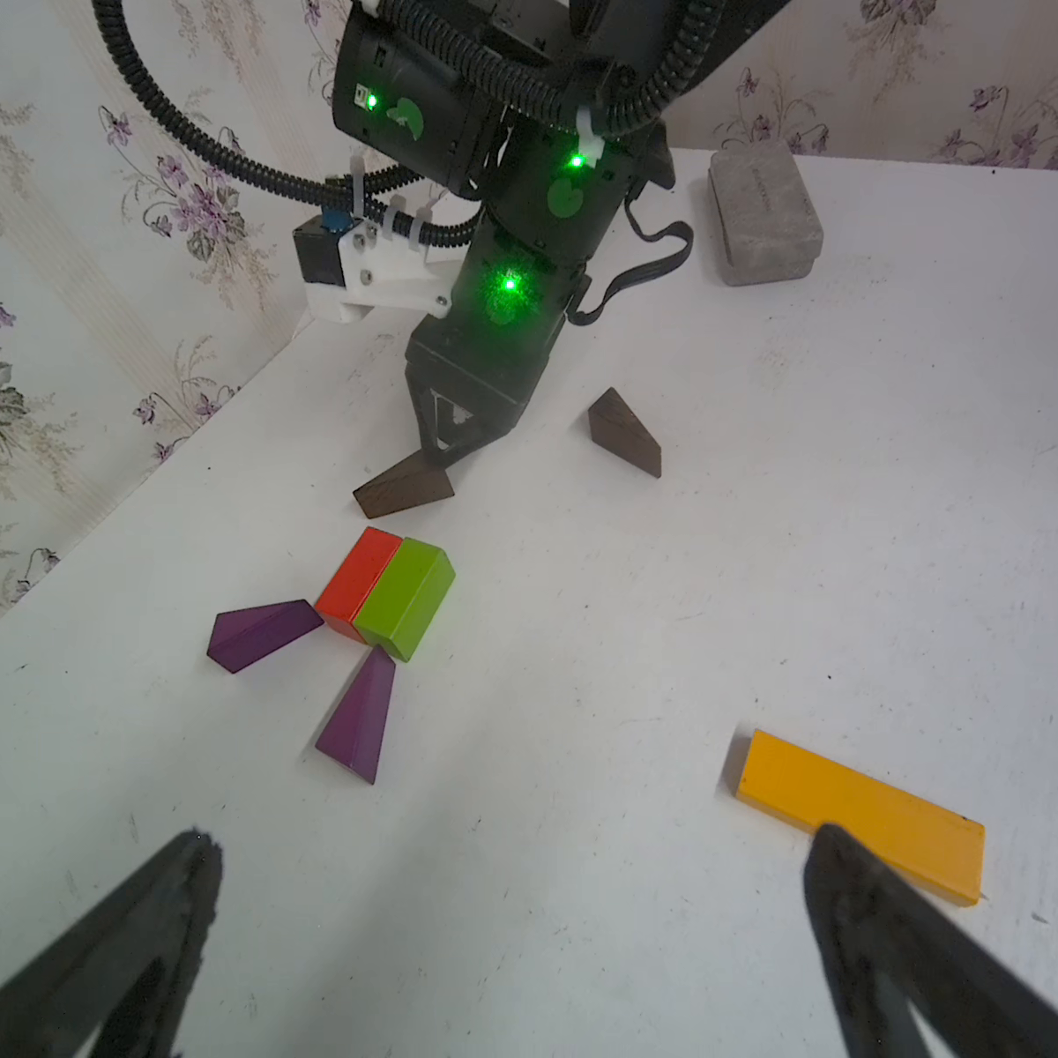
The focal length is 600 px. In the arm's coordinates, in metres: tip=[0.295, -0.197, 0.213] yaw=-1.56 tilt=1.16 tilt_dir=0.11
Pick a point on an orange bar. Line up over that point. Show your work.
Orange bar: at (794, 784)
Spot straight below the gripper: (625, 964)
Gap right in the picture ≈ 0.084 m
Gap up in the picture ≈ 0.058 m
Picture right, in the arm's axes = (cos(yaw), sin(yaw)) = (cos(-1.56), sin(-1.56)) = (0.011, -1.000)
Picture up, in the arm's axes = (-sin(yaw), cos(yaw)) = (1.000, 0.011)
Move = gap right × picture right + gap up × picture up = 0.084 × (0.011, -1.000) + 0.058 × (1.000, 0.011) = (0.059, -0.083) m
New position = tip + move = (0.295, -0.197) + (0.059, -0.083) = (0.354, -0.280) m
Distance to move = √(0.059² + (-0.083)²) = 0.102 m
Lined up before moving (within 0.02 m)? 0.102 ≥ 0.02, so no
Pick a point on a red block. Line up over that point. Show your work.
Red block: at (353, 582)
Spot straight below the gripper: (625, 964)
Gap right in the picture ≈ -0.135 m
Gap up in the picture ≈ 0.176 m
Picture right, in the arm's axes = (cos(yaw), sin(yaw)) = (cos(-1.56), sin(-1.56)) = (0.011, -1.000)
Picture up, in the arm's axes = (-sin(yaw), cos(yaw)) = (1.000, 0.011)
Move = gap right × picture right + gap up × picture up = -0.135 × (0.011, -1.000) + 0.176 × (1.000, 0.011) = (0.175, 0.137) m
New position = tip + move = (0.295, -0.197) + (0.175, 0.137) = (0.470, -0.060) m
Distance to move = √(0.175² + 0.137²) = 0.222 m
Lined up before moving (within 0.02 m)? 0.222 ≥ 0.02, so no
